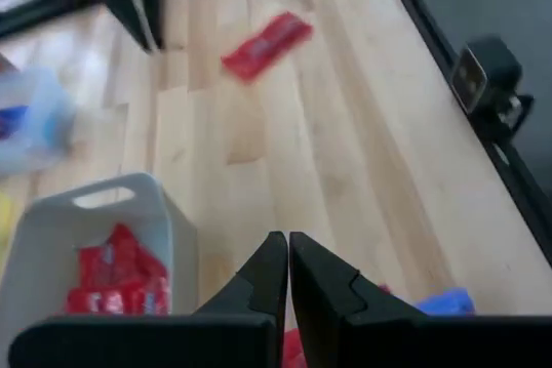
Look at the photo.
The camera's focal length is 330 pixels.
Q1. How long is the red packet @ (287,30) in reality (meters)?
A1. 0.107

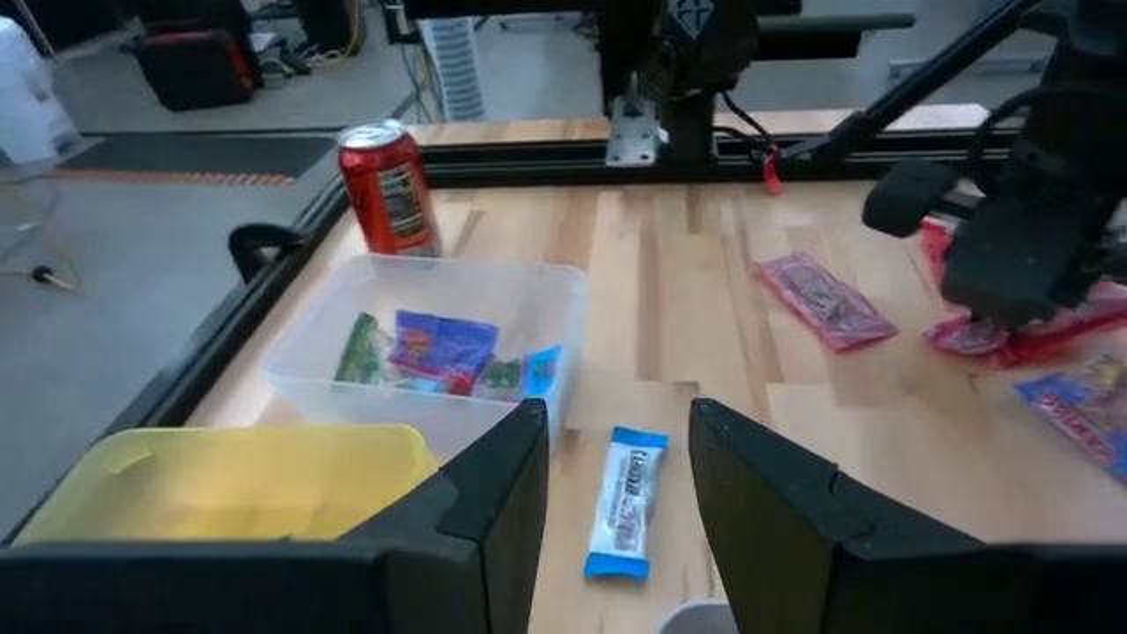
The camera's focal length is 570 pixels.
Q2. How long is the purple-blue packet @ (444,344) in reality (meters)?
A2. 0.067

